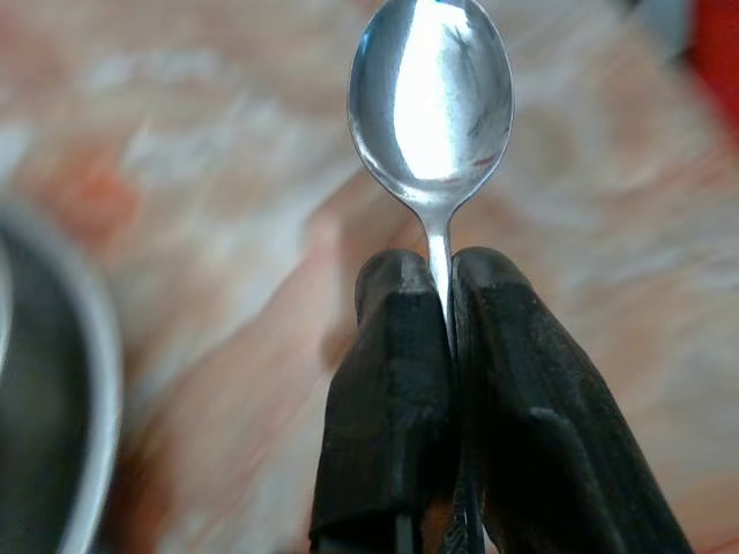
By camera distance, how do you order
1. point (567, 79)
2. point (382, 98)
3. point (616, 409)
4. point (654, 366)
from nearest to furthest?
point (616, 409), point (382, 98), point (654, 366), point (567, 79)

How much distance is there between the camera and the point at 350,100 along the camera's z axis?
0.12 m

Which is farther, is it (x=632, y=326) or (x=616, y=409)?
(x=632, y=326)

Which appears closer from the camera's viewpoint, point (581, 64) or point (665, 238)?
point (665, 238)

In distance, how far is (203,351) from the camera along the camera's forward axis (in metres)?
0.17

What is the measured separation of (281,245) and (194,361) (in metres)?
0.06

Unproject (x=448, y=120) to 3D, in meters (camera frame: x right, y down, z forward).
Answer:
(0.020, -0.036, 0.112)

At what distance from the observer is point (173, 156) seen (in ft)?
0.72

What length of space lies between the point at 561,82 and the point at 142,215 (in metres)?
0.28

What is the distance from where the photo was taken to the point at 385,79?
112 mm

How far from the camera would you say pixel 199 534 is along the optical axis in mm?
133

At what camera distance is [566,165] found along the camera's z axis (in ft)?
0.85

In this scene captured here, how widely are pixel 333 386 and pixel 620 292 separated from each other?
0.19m

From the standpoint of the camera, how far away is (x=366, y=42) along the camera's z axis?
0.11 metres

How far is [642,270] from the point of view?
0.722 feet

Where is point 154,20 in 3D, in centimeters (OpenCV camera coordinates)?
(-13.1, -15.4, 28.6)

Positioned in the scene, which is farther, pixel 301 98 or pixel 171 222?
pixel 301 98

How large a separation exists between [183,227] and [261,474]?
107 mm

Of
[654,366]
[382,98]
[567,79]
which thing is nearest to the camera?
[382,98]

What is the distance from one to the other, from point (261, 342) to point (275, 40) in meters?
0.21

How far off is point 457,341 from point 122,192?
180 mm

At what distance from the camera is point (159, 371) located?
0.524ft

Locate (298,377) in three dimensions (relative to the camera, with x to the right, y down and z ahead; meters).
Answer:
(-0.024, 0.040, 0.166)
